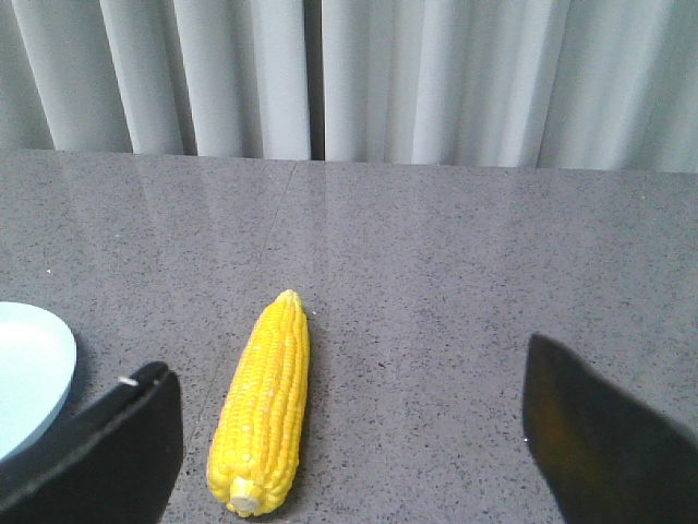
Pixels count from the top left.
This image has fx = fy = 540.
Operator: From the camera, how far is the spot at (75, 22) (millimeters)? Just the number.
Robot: 664
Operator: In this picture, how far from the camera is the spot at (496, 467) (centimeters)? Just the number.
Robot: 34.0
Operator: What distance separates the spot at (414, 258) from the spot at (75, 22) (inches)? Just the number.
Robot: 20.1
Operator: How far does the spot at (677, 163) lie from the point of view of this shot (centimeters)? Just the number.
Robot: 68.3
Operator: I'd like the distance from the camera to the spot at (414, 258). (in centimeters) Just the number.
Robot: 52.8
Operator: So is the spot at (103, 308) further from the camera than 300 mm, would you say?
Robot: Yep
